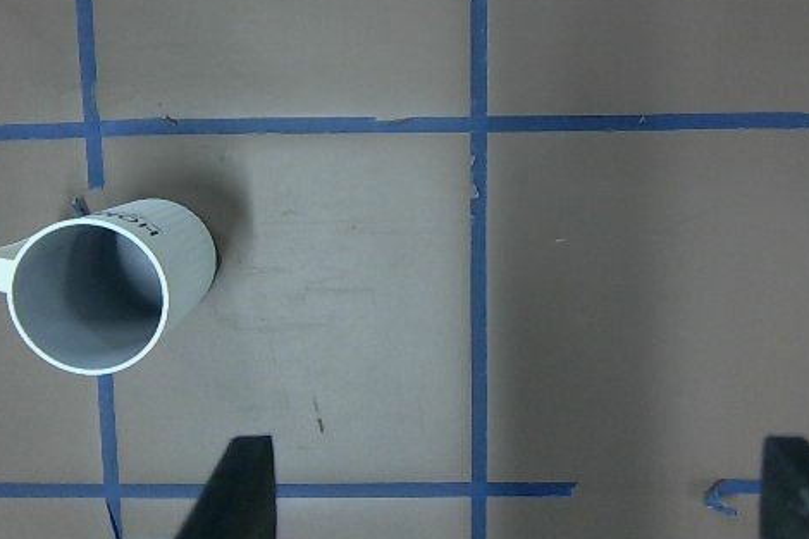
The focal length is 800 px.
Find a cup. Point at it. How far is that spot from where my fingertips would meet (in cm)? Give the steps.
Where the fingertips would meet: pixel (512, 456), depth ≈ 16.0 cm
Cup: pixel (95, 286), depth ≈ 49.4 cm
Ahead = object depth - fingertip depth = 49.4 - 16.0 = 33.4 cm
Right of the fingertips ≈ -23.2 cm
Down from the fingertips ≈ 1.5 cm
Total distance = sqrt(ahead^2 + right^2 + down^2) = sqrt(33.4^2 + (-23.2)^2 + 1.5^2) = 40.7 cm
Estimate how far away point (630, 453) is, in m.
0.519
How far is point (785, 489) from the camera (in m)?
0.135
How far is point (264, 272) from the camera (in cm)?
50.9
